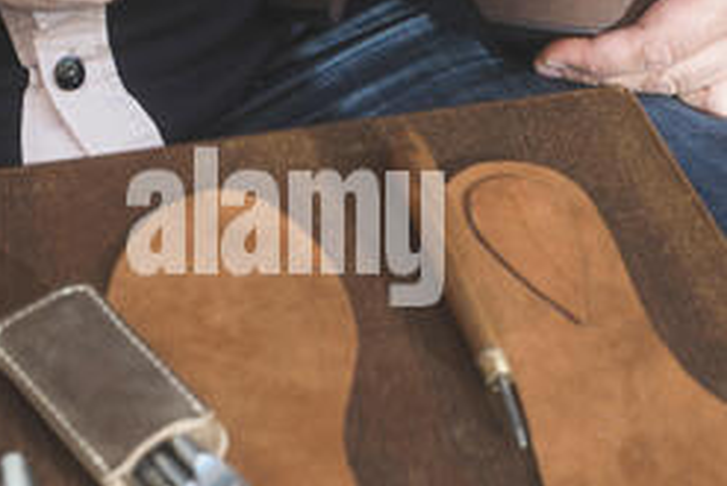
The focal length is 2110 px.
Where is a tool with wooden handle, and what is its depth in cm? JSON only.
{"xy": [463, 290], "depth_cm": 83.4}
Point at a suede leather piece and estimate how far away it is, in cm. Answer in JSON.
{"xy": [304, 481], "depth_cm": 78.7}
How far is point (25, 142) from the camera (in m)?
1.051
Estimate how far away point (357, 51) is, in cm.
110.9
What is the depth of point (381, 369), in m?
0.826
